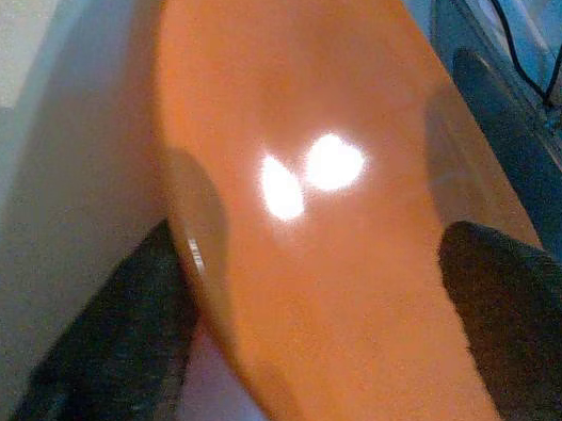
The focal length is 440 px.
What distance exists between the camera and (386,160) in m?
0.194

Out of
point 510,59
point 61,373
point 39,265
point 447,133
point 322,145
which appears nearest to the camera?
point 61,373

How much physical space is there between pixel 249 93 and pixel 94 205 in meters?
0.060

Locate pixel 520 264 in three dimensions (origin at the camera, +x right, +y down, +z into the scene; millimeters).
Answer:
(42, 10, 75)

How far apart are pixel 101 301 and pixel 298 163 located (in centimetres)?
9.3

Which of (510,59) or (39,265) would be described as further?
(510,59)

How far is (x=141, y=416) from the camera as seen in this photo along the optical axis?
6.5 centimetres

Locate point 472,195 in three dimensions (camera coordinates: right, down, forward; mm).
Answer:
(103, -8, 232)

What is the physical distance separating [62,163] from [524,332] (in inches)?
3.69

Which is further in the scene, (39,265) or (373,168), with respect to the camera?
(373,168)

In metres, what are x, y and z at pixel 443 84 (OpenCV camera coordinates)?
(0.089, -0.069, 0.236)

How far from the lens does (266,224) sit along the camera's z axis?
4.82 inches

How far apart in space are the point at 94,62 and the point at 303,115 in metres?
0.075

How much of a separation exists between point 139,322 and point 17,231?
3.5cm

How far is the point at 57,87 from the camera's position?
95 millimetres

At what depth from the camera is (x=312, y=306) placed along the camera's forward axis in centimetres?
12.3

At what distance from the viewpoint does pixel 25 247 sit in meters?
0.081

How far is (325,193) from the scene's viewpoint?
15.4 cm

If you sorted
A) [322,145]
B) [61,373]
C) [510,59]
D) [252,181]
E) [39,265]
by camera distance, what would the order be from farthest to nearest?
[510,59], [322,145], [252,181], [39,265], [61,373]

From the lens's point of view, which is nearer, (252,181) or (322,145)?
(252,181)

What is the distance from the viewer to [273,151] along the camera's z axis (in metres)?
0.139

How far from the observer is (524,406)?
7.1 centimetres

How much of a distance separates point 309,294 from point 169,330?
58mm
